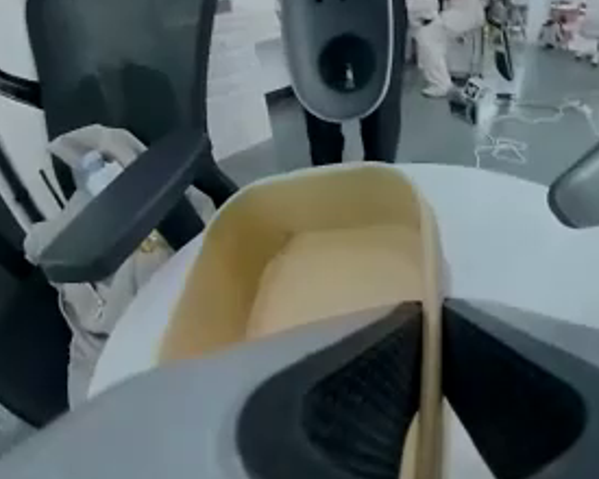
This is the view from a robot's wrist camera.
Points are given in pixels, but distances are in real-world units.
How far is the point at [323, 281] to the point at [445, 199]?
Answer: 23.0 cm
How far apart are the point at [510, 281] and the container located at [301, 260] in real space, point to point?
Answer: 18.6 cm
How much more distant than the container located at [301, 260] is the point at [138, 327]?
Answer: 12.0 cm
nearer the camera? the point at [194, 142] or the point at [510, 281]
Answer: the point at [510, 281]
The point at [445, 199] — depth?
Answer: 34.4 cm
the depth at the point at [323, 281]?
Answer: 18.1 cm
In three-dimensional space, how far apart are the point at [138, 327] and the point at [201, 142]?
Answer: 22.9 cm
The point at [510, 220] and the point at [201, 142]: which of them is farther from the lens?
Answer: the point at [201, 142]
